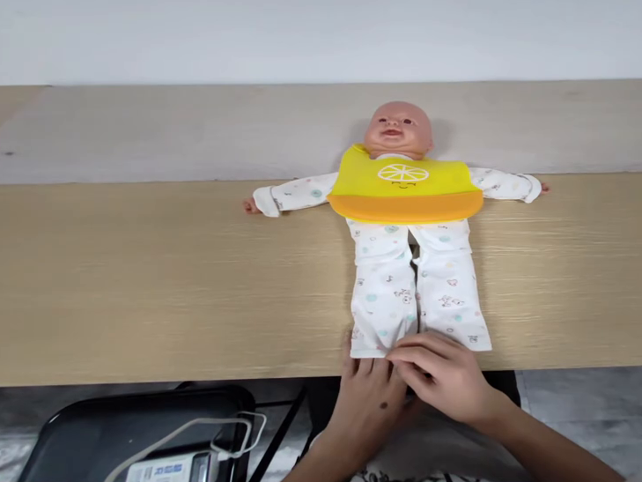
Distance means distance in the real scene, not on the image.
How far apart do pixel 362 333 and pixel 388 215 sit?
0.631ft

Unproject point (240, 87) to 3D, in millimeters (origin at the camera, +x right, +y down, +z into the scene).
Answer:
(-193, -511, 790)

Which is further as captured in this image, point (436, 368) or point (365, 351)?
point (365, 351)

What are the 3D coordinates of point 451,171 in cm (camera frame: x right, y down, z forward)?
(18.8, -13.7, 37.2)

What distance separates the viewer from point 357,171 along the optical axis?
0.424 m

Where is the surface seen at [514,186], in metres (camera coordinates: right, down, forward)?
(0.300, -0.117, 0.370)

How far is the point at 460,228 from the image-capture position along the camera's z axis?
333 mm

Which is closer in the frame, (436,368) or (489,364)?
(436,368)

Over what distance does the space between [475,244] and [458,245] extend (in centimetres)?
8.2

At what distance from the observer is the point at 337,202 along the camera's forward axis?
378 millimetres

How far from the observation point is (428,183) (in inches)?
14.24

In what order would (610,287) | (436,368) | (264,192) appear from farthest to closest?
1. (264,192)
2. (610,287)
3. (436,368)

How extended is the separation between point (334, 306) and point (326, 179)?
0.887 feet

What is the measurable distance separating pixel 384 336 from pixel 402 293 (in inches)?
2.58

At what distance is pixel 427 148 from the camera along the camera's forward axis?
0.418 m

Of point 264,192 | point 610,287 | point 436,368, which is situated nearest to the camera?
point 436,368

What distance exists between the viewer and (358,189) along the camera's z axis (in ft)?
1.251

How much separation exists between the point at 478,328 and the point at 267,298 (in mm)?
292

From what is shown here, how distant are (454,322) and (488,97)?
643 mm

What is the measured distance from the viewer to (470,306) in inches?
11.82

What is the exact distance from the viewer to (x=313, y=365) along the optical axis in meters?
0.359

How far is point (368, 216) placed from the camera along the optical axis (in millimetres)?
357

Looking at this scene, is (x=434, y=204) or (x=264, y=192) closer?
(x=434, y=204)
